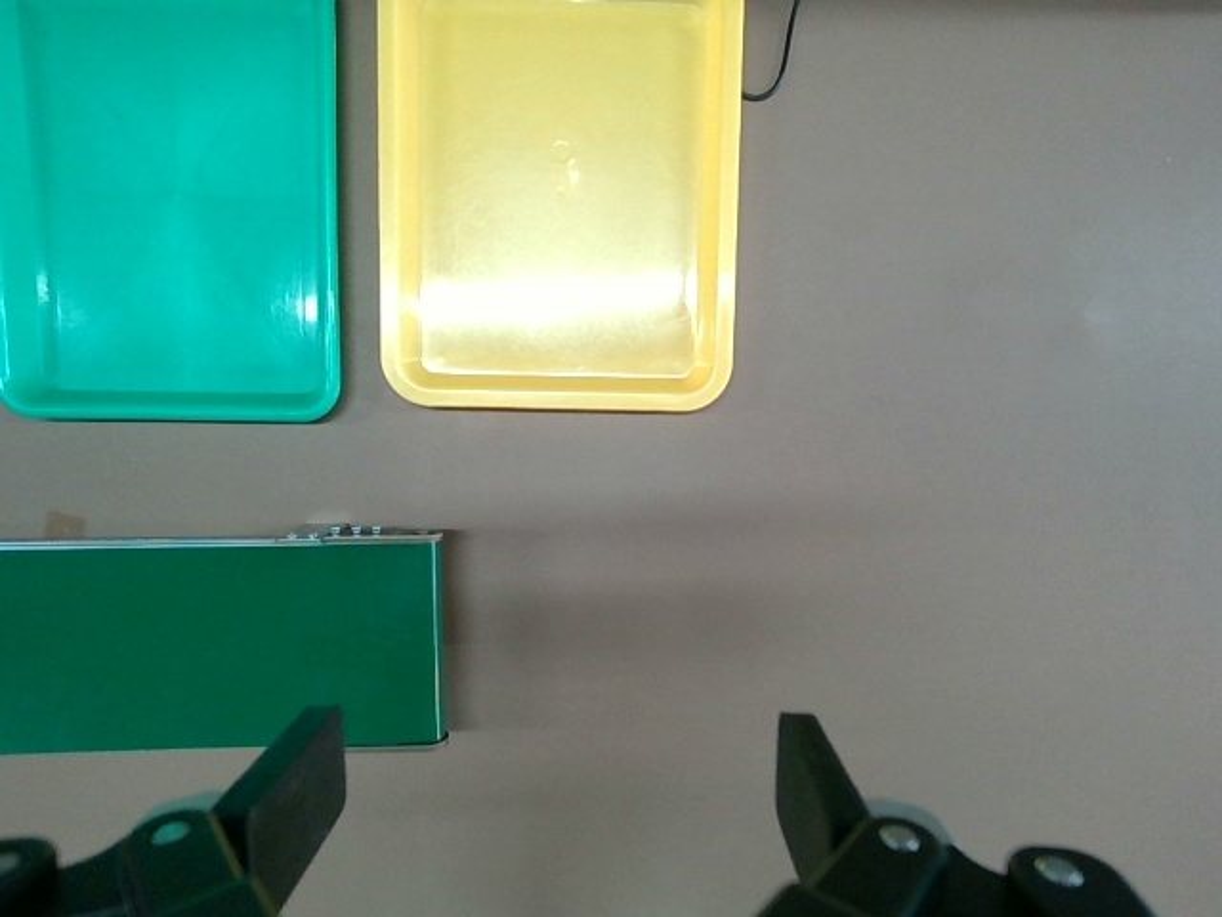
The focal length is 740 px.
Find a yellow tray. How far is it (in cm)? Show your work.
Position in the image: (552, 213)
Opposite edges: (379, 206), (737, 206)
Size in pixels = 737 - 379 = 358 px
Physical size ≈ 26.6 cm
Depth = focal length * physical size / size in pixels = 740 * 26.6 / 358 = 55.0 cm
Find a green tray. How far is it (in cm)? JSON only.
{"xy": [174, 213], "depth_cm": 55.5}
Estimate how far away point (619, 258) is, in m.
0.58
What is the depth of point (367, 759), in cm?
60.6
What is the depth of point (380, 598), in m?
0.53
